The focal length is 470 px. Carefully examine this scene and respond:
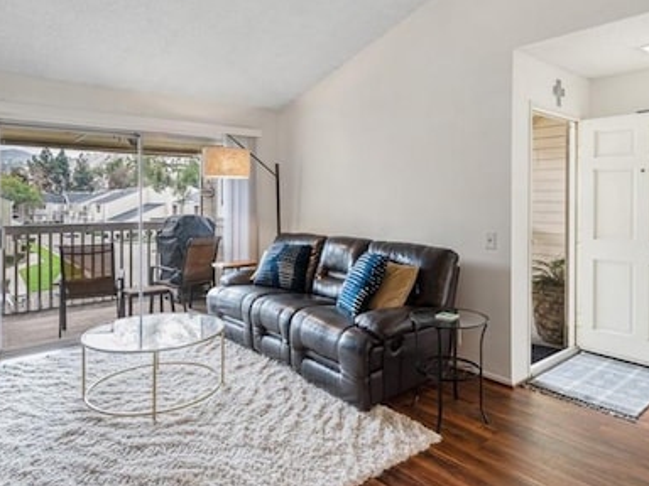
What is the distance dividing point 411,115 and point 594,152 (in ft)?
4.95

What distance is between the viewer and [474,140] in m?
3.34

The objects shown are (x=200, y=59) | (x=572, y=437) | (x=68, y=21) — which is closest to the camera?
(x=572, y=437)

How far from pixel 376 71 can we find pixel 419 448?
9.88 feet

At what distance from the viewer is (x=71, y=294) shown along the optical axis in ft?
13.9

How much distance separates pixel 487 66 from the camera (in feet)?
10.6

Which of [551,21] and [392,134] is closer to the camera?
[551,21]

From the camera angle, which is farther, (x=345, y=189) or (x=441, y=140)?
(x=345, y=189)

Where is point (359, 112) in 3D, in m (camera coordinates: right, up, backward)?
(0.32, 1.22, -4.28)

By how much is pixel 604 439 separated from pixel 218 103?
421 cm

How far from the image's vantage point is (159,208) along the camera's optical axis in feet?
15.4

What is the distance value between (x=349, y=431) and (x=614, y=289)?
2539mm

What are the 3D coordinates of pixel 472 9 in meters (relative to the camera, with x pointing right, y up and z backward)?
(1.07, 1.69, -3.28)

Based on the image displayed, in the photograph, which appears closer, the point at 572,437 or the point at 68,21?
the point at 572,437

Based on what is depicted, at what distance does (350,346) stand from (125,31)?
9.01 ft

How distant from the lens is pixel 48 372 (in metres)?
3.45

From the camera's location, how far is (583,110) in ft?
12.5

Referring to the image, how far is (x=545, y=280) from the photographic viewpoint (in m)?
4.22

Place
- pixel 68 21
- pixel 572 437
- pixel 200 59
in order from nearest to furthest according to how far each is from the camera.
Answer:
pixel 572 437 < pixel 68 21 < pixel 200 59

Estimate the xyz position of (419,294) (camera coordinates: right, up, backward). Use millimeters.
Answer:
(668, -348, -3334)

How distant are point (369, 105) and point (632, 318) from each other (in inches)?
107

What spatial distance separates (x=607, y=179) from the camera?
3.72 metres

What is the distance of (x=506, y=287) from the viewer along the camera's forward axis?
324 centimetres
